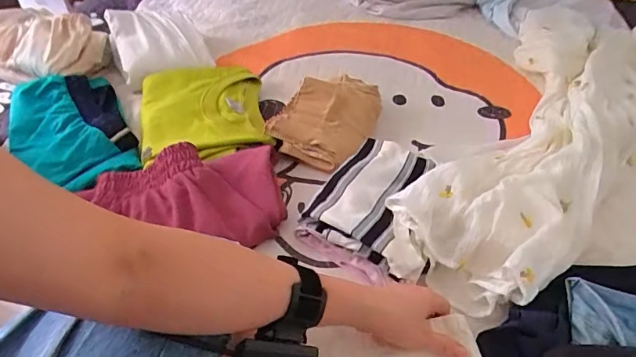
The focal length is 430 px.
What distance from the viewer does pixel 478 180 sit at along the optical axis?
590 mm

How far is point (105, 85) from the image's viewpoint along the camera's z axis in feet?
2.493

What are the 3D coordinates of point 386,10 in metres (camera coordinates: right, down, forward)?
(0.167, -0.409, 1.057)

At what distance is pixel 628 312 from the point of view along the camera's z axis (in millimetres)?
461

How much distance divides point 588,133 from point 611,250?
17.9 centimetres

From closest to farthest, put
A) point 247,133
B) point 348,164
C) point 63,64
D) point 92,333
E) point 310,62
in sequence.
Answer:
1. point 92,333
2. point 348,164
3. point 247,133
4. point 63,64
5. point 310,62

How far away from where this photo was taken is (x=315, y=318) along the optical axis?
0.389m

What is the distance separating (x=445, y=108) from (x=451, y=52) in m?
0.234

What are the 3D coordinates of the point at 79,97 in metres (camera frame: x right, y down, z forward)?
(-0.400, -0.136, 0.727)

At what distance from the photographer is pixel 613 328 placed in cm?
44.2

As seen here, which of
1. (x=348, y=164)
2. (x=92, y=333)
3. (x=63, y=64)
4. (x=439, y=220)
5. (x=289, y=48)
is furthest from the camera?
(x=289, y=48)

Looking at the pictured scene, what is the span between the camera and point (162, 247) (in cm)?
34.4

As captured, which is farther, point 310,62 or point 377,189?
point 310,62

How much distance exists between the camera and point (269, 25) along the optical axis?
955 mm

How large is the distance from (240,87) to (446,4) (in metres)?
0.594

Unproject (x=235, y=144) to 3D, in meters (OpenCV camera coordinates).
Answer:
(-0.126, -0.052, 0.659)

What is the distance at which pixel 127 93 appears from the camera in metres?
0.816

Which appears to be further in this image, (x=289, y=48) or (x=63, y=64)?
(x=289, y=48)

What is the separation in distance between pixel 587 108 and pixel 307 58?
519 mm

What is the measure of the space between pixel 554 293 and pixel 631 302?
7.6 centimetres

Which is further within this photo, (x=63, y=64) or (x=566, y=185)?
(x=63, y=64)

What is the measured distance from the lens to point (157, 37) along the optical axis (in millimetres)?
832

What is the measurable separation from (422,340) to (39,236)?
13.57 inches
